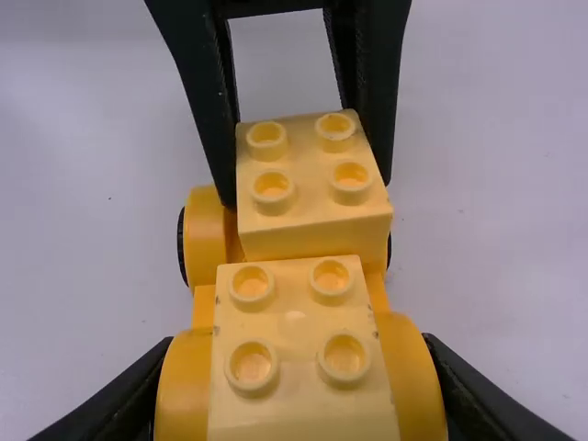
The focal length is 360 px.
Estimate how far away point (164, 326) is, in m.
0.114
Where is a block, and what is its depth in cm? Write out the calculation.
Position in the image: (299, 374)
Edge pixels: (212, 348), (380, 348)
Size in pixels = 380 - 212 = 168 px
Real size ~ 3.2 cm
Depth = focal length * real size / size in pixels = 360 * 3.2 / 168 = 6.9 cm
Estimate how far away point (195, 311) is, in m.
0.094
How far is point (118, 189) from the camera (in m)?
0.153
